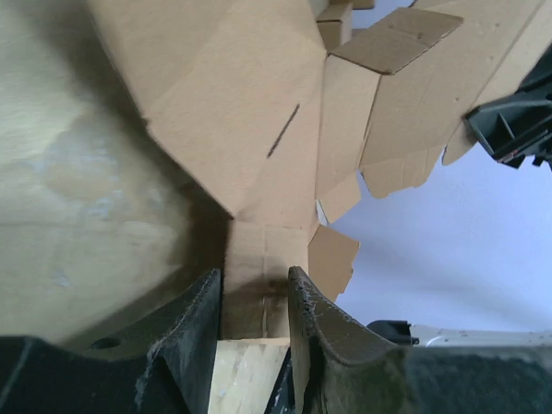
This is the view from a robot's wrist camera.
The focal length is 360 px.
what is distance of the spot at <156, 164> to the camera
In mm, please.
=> 132
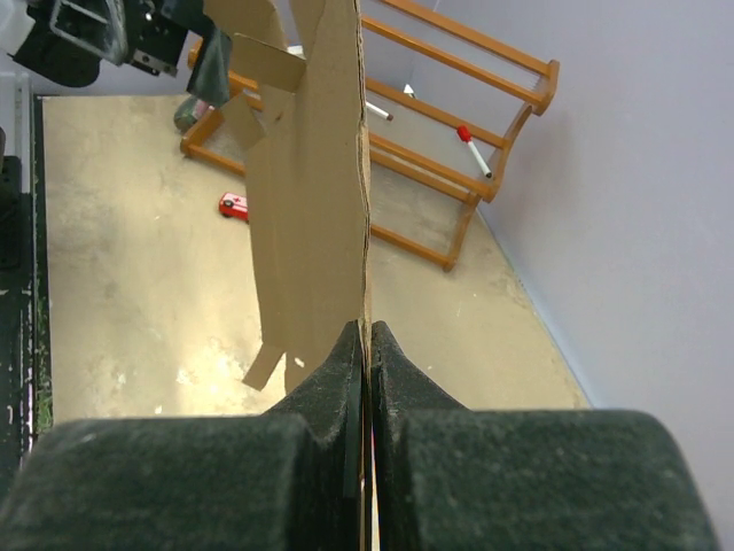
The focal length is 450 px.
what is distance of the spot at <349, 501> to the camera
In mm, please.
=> 63
